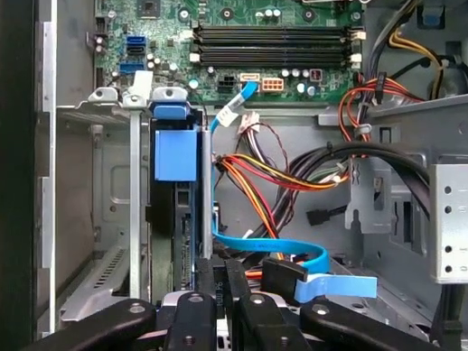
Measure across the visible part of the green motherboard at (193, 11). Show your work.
Physical size ≈ 24.4 cm
Edges: (96, 11), (360, 11)
Apparent size = 360 − 96 = 264 px
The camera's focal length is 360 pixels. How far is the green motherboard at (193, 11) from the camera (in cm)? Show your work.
Distance = focal length × physical size / apparent size = 360 × 24.4 / 264 = 33.3 cm
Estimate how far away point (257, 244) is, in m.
0.225
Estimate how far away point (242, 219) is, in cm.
33.9
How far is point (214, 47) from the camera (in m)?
0.324
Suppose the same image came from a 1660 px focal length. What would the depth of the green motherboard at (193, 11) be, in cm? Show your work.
Distance = focal length × physical size / apparent size = 1660 × 24.4 / 264 = 153.4 cm
